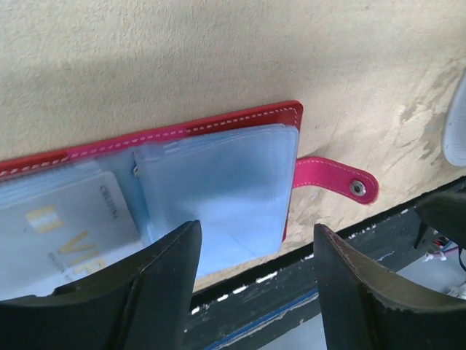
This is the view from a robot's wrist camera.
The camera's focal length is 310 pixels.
Should a centred tool travel away from or towards the right side of the frame to grab the pale VIP card at (x=44, y=240)?
away from

To close the horizontal gap between the pale VIP card at (x=44, y=240) and the gripper by moving only the gripper, should it be shifted right or left?
left

